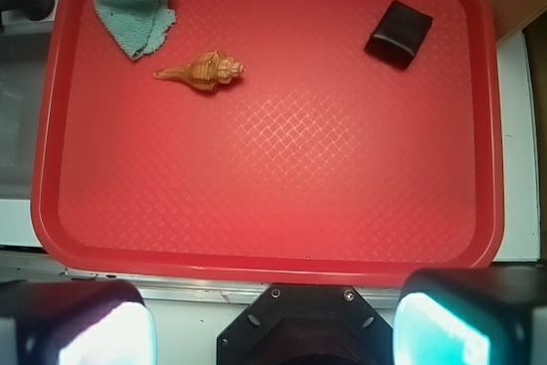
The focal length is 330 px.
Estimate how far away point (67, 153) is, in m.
0.305
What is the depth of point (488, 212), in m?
0.290
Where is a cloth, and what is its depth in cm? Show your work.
Location: (135, 5)
Edges: (96, 11), (170, 9)
Span in the image = √((170 − 96)² + (11 − 9)²) = 74 px
Actual span ≈ 7.3 cm
Depth = focal length × actual span / span in the image = 330 × 7.3 / 74 = 32.6 cm
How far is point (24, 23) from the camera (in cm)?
32.4
